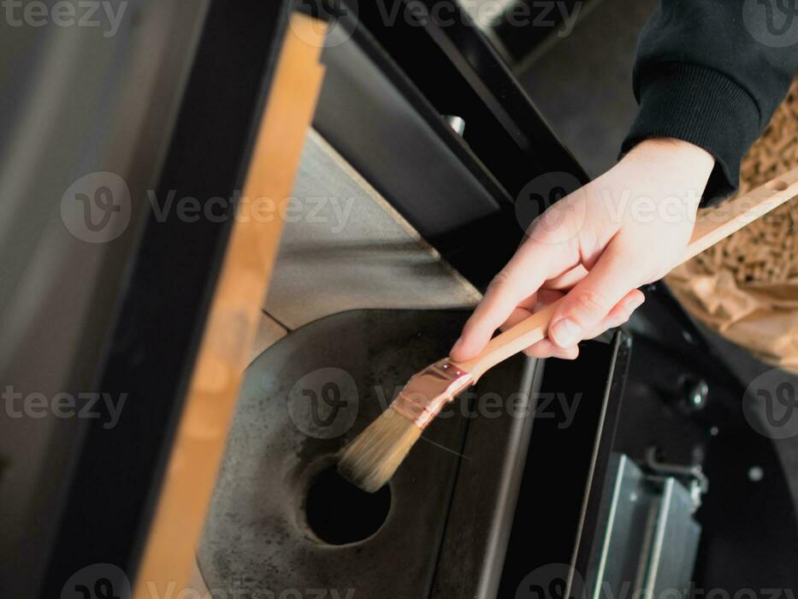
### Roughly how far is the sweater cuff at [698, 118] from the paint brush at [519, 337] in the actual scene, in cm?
Roughly 16.1 centimetres

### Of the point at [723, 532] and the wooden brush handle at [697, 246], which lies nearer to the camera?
The wooden brush handle at [697, 246]

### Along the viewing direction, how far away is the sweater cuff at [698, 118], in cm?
Roughly 71.0 centimetres

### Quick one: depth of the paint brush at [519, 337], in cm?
Roughly 64.7 centimetres

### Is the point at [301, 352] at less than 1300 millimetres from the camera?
Yes

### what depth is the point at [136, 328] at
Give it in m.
Roughly 0.497 metres

